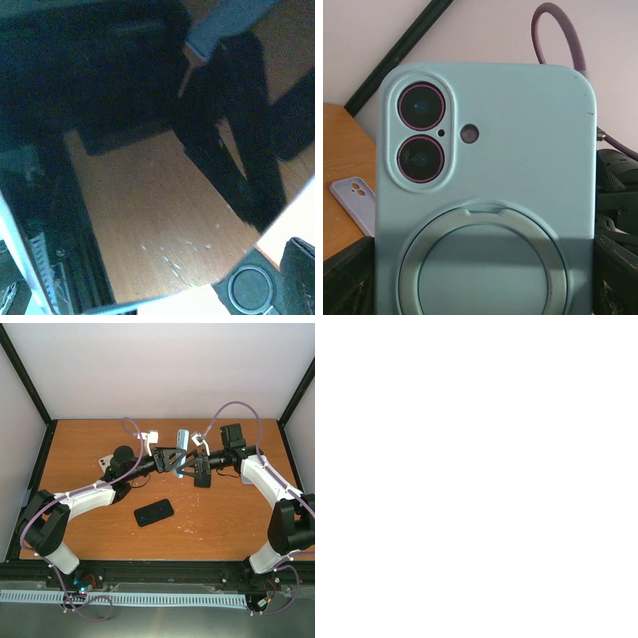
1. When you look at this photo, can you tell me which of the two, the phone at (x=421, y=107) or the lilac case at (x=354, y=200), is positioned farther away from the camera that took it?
The lilac case
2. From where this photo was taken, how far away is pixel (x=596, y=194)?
Roughly 20.0cm
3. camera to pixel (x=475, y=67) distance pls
Roughly 8.2cm
